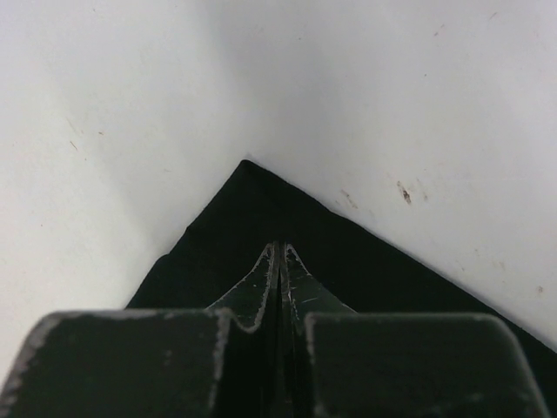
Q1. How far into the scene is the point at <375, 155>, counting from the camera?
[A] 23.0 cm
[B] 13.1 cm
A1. B

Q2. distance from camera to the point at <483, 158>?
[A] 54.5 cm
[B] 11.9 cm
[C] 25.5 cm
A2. B

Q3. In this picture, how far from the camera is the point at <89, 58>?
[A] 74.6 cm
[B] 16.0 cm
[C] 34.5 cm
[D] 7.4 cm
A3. B

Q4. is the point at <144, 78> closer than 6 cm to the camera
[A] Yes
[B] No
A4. B

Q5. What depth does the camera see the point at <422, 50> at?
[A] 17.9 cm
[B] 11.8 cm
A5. B

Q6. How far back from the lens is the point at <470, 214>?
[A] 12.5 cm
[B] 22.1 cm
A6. A

